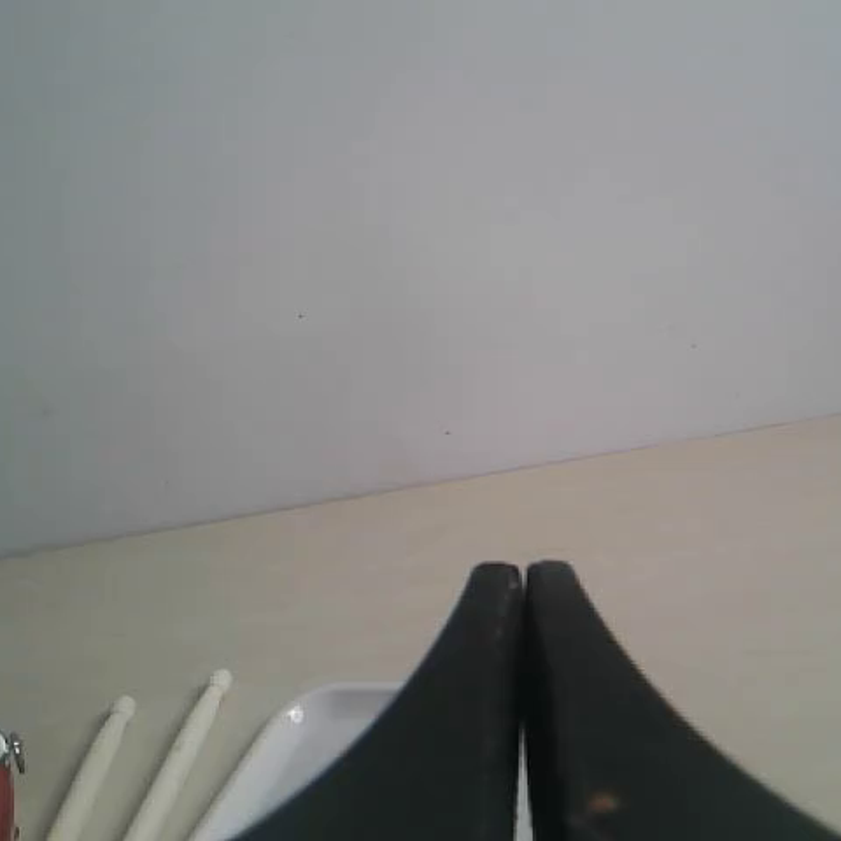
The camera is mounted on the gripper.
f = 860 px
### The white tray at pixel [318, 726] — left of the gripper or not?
Yes

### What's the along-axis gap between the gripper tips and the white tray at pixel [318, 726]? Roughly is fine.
That'd be 0.27 meters.

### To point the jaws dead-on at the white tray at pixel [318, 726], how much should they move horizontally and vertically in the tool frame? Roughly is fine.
Move 0.10 meters left and 0.25 meters down.

